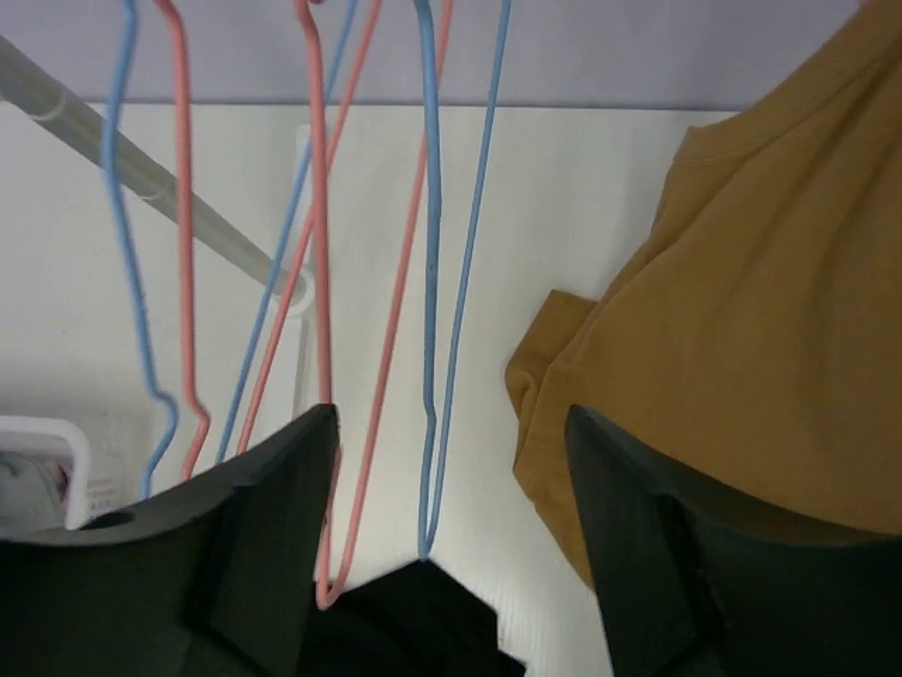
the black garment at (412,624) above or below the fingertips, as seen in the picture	below
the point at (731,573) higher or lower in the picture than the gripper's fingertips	lower
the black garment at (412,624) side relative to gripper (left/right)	left
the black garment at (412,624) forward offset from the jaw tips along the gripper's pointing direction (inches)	2
